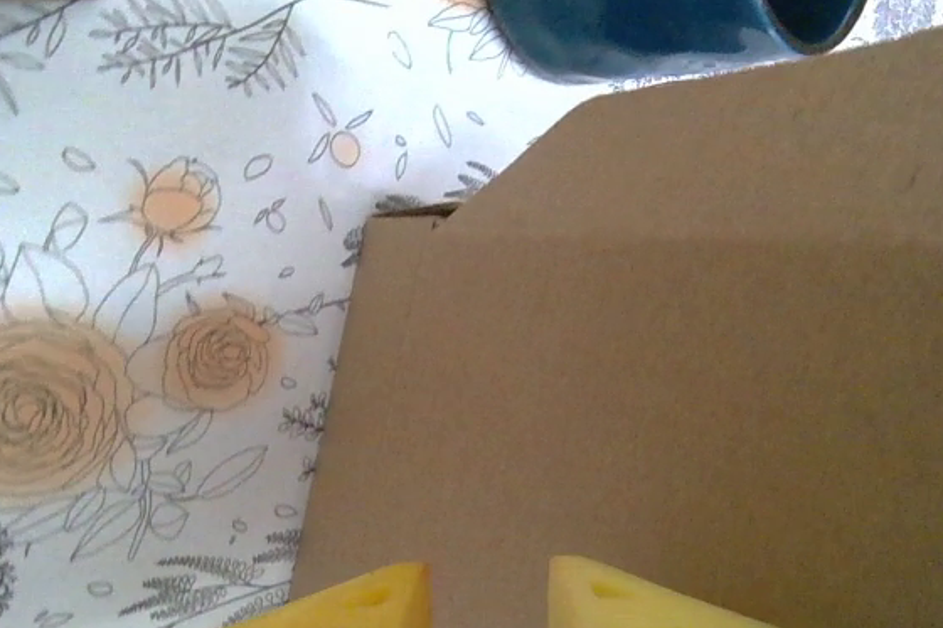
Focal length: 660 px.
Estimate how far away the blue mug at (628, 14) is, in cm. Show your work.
Physical span: about 10.4 cm
Edge pixels: (492, 14), (857, 14)
Span in pixels = 857 - 492 = 365 px
Distance from the camera = focal length * physical span / span in pixels = 660 * 10.4 / 365 = 18.8 cm
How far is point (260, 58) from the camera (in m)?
0.159
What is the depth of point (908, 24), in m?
0.440
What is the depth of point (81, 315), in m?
0.143
